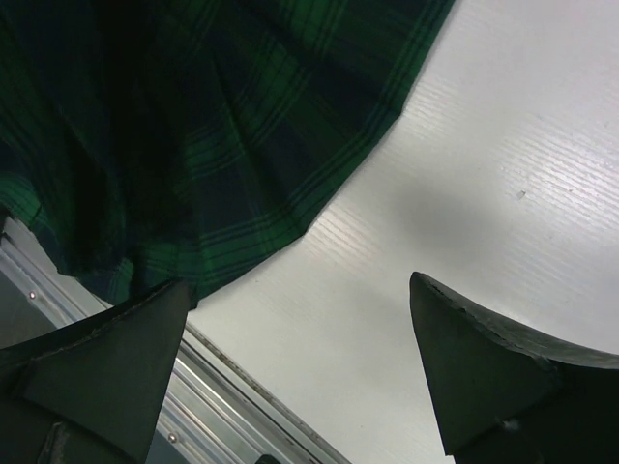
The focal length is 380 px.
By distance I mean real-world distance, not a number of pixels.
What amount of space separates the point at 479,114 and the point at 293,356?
0.721ft

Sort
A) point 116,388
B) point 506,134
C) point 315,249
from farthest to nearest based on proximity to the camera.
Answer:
1. point 315,249
2. point 506,134
3. point 116,388

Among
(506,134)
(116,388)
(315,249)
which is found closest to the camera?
(116,388)

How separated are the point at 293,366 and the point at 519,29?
0.276 meters

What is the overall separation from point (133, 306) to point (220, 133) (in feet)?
0.721

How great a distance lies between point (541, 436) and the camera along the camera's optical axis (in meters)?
0.066

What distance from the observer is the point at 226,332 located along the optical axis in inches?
13.11

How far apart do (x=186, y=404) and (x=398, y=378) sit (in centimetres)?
21.6

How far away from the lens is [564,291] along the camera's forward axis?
22.1cm

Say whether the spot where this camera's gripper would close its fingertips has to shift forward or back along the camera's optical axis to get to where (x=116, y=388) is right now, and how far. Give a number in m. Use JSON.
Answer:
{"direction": "back", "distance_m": 0.055}

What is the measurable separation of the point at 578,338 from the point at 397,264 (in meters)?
0.113

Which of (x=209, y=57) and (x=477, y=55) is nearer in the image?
(x=477, y=55)

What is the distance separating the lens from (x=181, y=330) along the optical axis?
13.8 centimetres

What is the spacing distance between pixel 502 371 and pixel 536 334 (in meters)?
0.016

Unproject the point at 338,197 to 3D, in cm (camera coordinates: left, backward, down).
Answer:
(-1.9, -27.2, -2.6)

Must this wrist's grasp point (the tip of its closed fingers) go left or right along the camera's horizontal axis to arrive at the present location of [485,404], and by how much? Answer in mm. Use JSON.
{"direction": "right", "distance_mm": 45}

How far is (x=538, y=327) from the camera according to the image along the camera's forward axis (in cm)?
22.9

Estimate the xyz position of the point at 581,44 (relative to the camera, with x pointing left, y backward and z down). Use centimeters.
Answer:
(-14.5, -20.3, -10.2)

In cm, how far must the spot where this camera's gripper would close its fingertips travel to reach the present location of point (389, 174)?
13.4

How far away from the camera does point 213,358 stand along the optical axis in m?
0.345

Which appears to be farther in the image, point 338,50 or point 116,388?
point 338,50

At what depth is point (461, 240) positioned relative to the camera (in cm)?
24.1

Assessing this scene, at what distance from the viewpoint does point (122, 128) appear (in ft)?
1.113

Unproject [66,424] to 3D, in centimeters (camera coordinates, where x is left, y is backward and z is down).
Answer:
(4.9, -7.6, 3.8)

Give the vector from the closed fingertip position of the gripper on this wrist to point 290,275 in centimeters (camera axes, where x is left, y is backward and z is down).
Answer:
(1.1, -14.8, 1.3)

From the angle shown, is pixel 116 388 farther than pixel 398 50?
No

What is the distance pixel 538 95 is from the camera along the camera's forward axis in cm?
21.4
